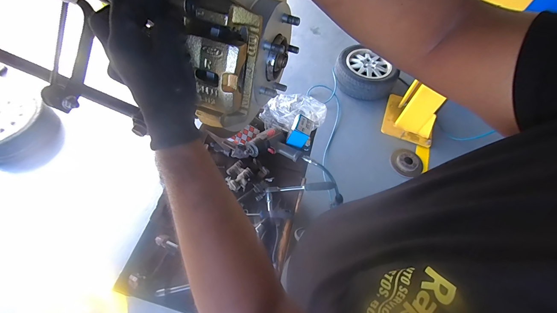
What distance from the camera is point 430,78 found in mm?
296

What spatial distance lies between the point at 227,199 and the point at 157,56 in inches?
6.47

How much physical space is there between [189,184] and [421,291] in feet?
0.724

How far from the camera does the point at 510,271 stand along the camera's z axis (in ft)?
0.488

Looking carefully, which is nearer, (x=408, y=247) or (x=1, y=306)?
(x=408, y=247)

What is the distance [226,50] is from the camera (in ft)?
0.845

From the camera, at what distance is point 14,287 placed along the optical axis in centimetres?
122.7

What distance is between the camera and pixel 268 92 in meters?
0.374

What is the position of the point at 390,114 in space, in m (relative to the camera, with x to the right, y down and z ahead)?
(0.994, -0.377, 2.185)

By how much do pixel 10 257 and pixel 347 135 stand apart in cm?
235.2

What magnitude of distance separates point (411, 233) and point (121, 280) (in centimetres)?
79.2

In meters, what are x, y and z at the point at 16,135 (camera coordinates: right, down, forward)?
(-2.131, -0.168, 2.002)

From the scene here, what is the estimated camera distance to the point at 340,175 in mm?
1959

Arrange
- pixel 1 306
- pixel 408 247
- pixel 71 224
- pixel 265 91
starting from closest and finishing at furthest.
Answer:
pixel 408 247, pixel 265 91, pixel 1 306, pixel 71 224

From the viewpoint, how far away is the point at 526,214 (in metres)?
0.168

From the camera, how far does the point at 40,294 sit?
1.248 meters

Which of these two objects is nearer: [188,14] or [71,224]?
[188,14]

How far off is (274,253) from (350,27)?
2.227ft

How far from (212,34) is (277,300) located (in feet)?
0.958

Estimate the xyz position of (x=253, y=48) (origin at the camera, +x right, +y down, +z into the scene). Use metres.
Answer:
(-0.030, -0.129, 0.294)

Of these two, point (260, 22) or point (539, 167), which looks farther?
point (260, 22)

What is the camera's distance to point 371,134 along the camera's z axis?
2079 mm

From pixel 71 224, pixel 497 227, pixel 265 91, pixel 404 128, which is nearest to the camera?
pixel 497 227
